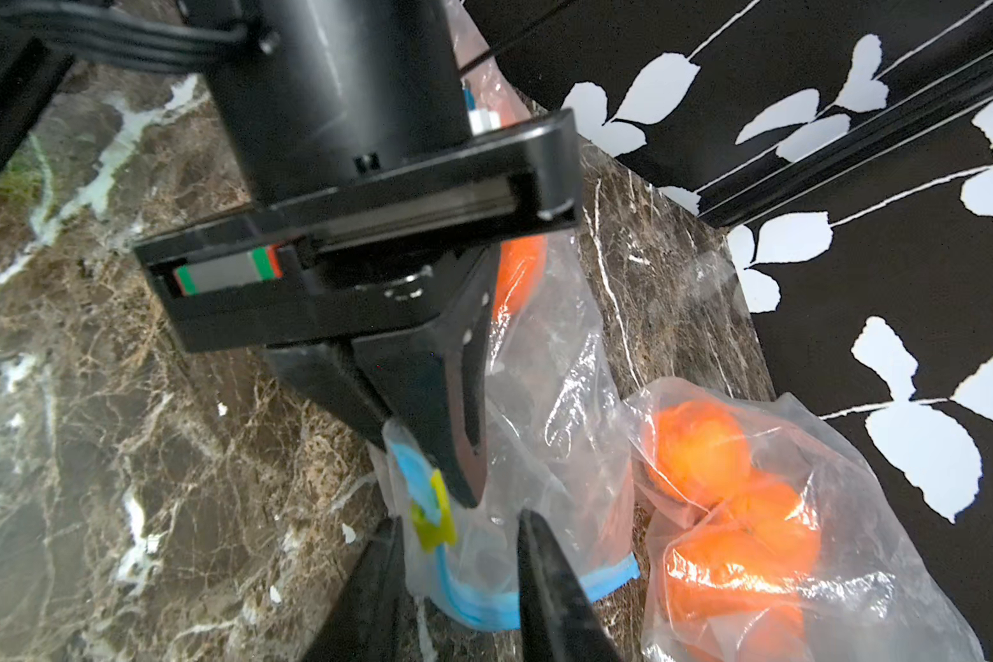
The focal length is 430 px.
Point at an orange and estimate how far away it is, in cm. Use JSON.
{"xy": [700, 445], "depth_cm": 28.9}
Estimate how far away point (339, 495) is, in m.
0.198
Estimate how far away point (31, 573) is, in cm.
13.7
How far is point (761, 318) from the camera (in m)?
0.601
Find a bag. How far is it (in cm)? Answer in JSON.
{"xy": [789, 573], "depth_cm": 25.6}
